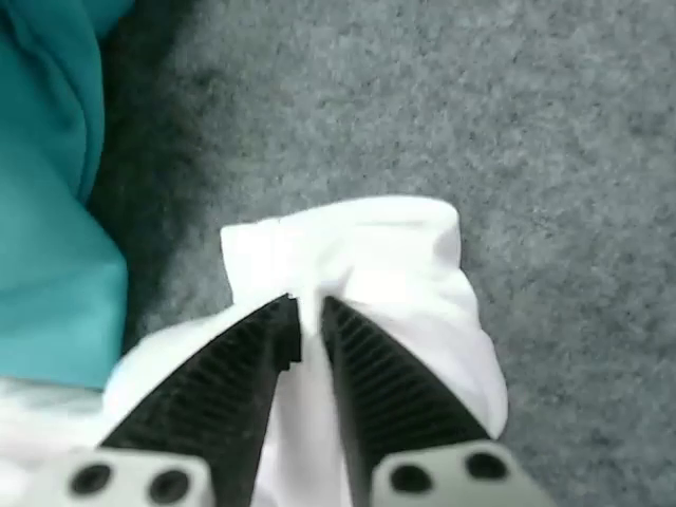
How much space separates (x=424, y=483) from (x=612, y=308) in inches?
3.39

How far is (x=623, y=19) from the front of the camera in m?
0.13

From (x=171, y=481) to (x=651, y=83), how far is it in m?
0.15

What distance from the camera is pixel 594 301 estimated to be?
5.19 inches

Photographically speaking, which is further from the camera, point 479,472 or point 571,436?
point 571,436

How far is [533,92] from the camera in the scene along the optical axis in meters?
0.13

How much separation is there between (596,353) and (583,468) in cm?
3.2

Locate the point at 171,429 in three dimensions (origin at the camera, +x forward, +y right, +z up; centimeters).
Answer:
(8.8, -2.9, -3.3)

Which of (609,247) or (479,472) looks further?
(609,247)

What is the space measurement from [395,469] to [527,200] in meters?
0.09

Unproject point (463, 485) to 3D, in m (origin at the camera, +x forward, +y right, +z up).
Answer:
(0.073, 0.020, -0.036)

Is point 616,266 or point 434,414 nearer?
point 434,414

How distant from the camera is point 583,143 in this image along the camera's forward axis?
13.1 centimetres

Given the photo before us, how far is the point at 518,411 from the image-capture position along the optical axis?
135 millimetres

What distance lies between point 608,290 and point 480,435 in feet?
0.23

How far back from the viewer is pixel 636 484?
131mm

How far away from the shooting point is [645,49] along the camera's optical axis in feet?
0.42

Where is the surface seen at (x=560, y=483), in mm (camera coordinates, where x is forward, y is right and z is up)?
(134, 63, -66)

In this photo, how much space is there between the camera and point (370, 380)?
0.331 feet

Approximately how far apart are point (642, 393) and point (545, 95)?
85mm

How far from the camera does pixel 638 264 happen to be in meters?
0.13
